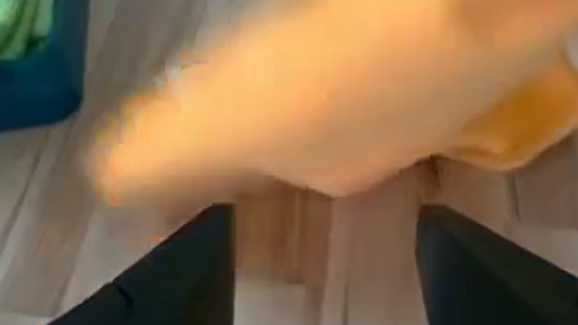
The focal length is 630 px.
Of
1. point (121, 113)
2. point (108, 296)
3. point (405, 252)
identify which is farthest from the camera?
point (121, 113)

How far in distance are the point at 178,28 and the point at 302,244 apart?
7.13 inches

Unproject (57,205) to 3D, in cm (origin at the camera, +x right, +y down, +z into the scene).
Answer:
(-13.1, 2.4, 35.7)

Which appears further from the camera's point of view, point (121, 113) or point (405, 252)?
point (121, 113)

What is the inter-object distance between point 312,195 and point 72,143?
15.0 cm

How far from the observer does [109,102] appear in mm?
393

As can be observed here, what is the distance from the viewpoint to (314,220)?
339mm

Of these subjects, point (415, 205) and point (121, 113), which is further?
point (121, 113)

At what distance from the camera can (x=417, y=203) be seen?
338 millimetres

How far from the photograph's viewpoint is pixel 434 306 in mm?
99

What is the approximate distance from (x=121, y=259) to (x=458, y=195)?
0.598ft

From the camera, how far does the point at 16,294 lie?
0.330m

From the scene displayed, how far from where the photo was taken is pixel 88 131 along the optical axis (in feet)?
1.255

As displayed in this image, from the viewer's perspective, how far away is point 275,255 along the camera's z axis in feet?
1.083

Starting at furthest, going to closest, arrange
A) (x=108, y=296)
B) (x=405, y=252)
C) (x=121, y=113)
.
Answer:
(x=121, y=113) → (x=405, y=252) → (x=108, y=296)

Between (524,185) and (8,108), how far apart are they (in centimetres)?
29.8

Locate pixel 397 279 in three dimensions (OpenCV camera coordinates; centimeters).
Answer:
(5.4, 5.8, 31.8)

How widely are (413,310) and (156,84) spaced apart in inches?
8.20

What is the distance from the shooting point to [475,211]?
1.095ft

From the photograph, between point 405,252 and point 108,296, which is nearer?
point 108,296

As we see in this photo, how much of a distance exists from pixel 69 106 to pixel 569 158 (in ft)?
0.958

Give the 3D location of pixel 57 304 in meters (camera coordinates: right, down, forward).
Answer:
(-0.119, 0.073, 0.326)

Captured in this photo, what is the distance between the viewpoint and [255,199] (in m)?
0.349
